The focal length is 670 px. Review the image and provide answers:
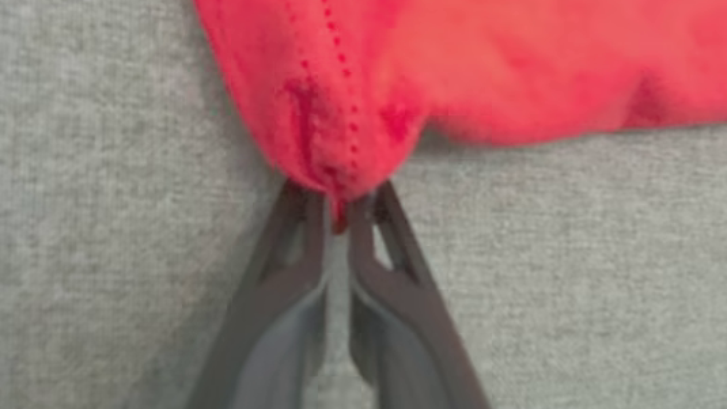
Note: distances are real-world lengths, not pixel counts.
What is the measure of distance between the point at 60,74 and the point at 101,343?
0.04m

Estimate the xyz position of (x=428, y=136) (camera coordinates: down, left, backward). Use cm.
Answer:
(-1.1, -1.1, -11.0)

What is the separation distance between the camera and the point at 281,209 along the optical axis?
0.09 m

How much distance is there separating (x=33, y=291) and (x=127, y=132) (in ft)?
0.08

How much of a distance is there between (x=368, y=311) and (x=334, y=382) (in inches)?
1.10

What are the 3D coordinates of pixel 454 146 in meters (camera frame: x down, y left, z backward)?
(-0.010, -0.015, -0.112)

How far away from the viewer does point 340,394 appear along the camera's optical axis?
0.10 metres

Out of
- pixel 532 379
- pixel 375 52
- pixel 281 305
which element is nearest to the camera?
pixel 281 305

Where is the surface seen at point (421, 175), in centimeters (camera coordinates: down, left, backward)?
(-0.5, -1.0, -10.9)

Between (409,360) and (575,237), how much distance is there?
6.5 centimetres

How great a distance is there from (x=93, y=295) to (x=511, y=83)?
71 millimetres

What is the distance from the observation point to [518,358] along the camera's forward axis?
0.392ft

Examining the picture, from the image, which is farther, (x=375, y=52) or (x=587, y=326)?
(x=587, y=326)

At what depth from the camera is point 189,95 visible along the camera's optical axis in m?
0.09

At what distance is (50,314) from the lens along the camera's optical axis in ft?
0.27

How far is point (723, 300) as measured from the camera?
148mm

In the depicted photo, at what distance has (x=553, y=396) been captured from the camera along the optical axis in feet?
0.41

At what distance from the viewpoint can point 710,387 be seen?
0.484 ft

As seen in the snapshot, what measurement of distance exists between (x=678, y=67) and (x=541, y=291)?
52 millimetres

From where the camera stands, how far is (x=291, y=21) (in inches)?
3.59

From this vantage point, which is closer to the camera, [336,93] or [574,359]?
[336,93]

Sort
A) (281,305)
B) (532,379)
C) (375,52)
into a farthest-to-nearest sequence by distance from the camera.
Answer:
(532,379) → (375,52) → (281,305)

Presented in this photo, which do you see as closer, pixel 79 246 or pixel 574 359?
pixel 79 246
